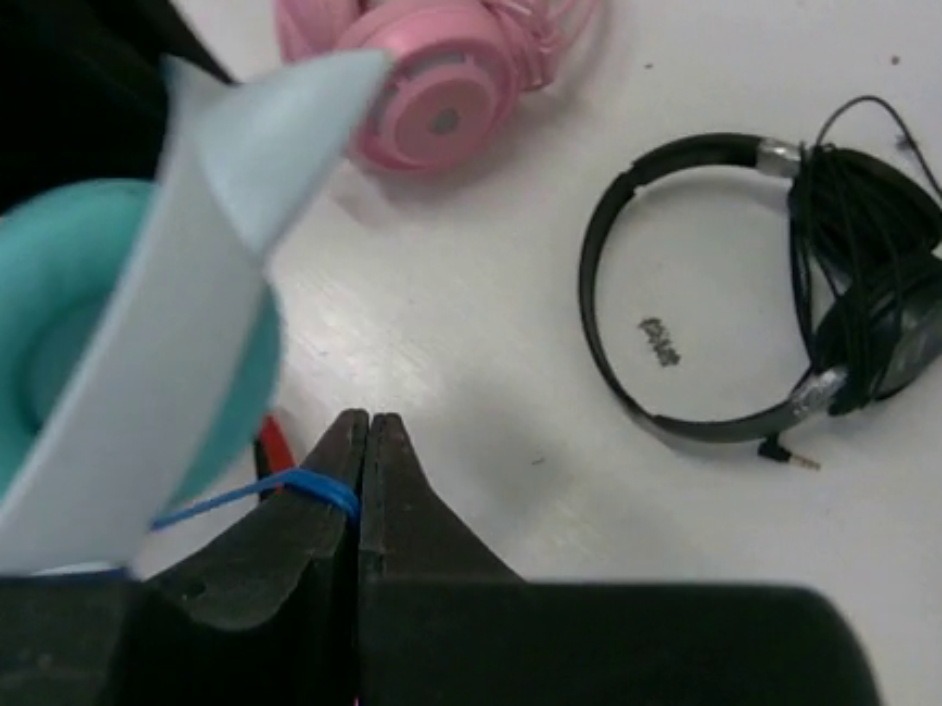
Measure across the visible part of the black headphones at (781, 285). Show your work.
Physical size ≈ 15.8 cm
Edges: (667, 144), (875, 400)
Apparent size = √((875 - 667)² + (400 - 144)²) = 330 px
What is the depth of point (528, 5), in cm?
42.5
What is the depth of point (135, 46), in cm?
22.7
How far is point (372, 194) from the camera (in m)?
0.51
